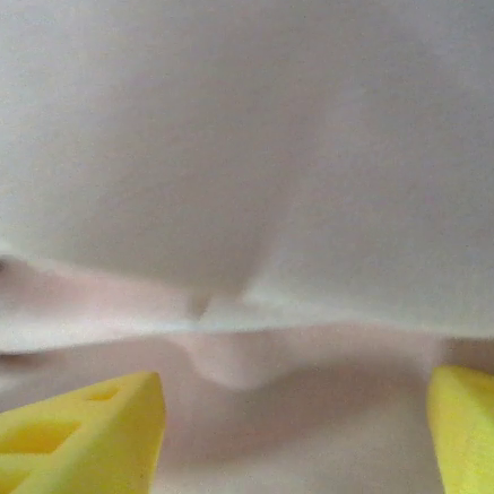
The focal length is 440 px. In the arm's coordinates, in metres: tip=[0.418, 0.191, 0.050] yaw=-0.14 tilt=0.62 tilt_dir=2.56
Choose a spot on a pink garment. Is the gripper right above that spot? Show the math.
Pink garment: pixel (291, 182)
Where the gripper would land: (329, 360)
Offset right in the picture ≈ -0.004 m
Offset up in the picture ≈ 0.043 m
Picture right, in the arm's axes = (cos(yaw), sin(yaw)) = (cos(-0.14), sin(-0.14)) = (0.990, -0.140)
Picture up, in the arm's axes = (-sin(yaw), cos(yaw)) = (0.140, 0.990)
Move = offset right × picture right + offset up × picture up = -0.004 × (0.990, -0.140) + 0.043 × (0.140, 0.990) = (0.002, 0.043) m
New position = tip + move = (0.418, 0.191) + (0.002, 0.043) = (0.420, 0.234) m
Distance to move = √(0.002² + 0.043²) = 0.043 m
Lined up (within 0.02 m)? 0.043 ≥ 0.02, so no
